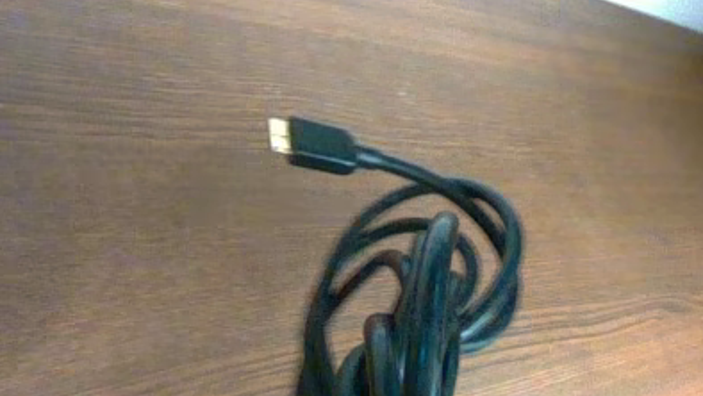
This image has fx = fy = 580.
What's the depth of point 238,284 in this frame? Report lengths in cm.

approx. 34.0 cm

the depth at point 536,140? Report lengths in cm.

approx. 54.4 cm

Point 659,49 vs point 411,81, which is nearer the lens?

point 411,81

